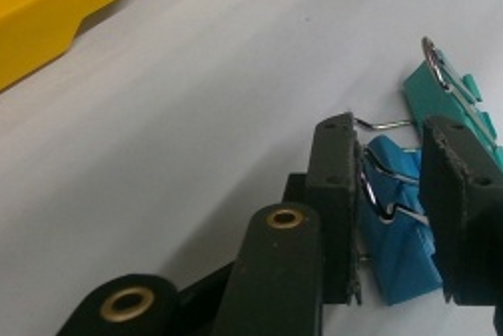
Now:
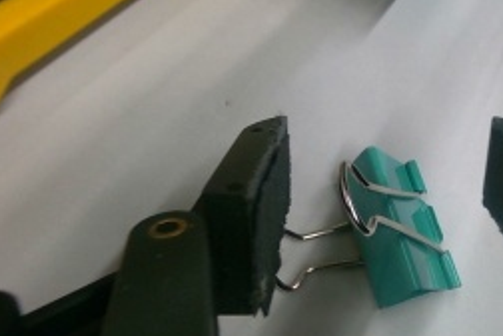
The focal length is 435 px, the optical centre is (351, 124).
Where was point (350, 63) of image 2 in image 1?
[412, 0]
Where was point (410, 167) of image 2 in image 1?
[467, 80]
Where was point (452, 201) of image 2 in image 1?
[501, 116]
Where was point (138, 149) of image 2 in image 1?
[234, 46]
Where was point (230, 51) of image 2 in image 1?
out of view
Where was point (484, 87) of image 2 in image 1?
out of view
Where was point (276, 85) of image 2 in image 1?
[348, 10]
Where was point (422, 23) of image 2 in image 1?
out of view
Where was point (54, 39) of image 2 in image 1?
out of view
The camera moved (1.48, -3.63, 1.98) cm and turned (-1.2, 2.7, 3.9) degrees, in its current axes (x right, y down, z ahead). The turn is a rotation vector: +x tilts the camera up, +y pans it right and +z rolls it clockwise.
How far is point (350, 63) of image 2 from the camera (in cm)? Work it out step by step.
Match in image 1: (412, 0)
Lens distortion: small
Without the rotation = (412, 0) rotated by (1.2, -2.7, -3.9) degrees = (383, -12)
Shift in y = -12 − 63 = -75 px
Pixels from centre = -12 − 124 = -136 px
Depth = (focal length × move down − pixels from centre × move ahead) / shift = (435 × (-3.63) − (-136) × 1.98) / (-75) = (-1579.05 − (-269.28)) / (-75) = -1309.77 / (-75) = 17.5 cm
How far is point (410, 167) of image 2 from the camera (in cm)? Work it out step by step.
Match in image 1: (467, 80)
Lens distortion: small
Without the rotation = (467, 80) rotated by (1.2, -2.7, -3.9) degrees = (442, 64)
Shift in y = 64 − 167 = -103 px
Pixels from centre = 64 − 124 = -60 px
Depth = (focal length × move down − pixels from centre × move ahead) / shift = (435 × (-3.63) − (-60) × 1.98) / (-103) = (-1579.05 − (-118.8)) / (-103) = -1460.25 / (-103) = 14.2 cm
